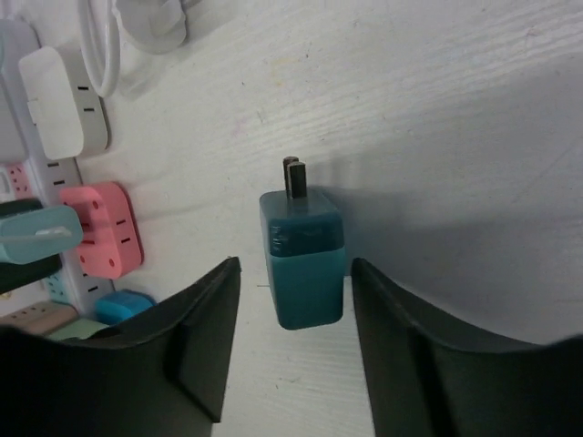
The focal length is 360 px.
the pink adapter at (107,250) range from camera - 23.7 cm
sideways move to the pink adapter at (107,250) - left 12.6 cm
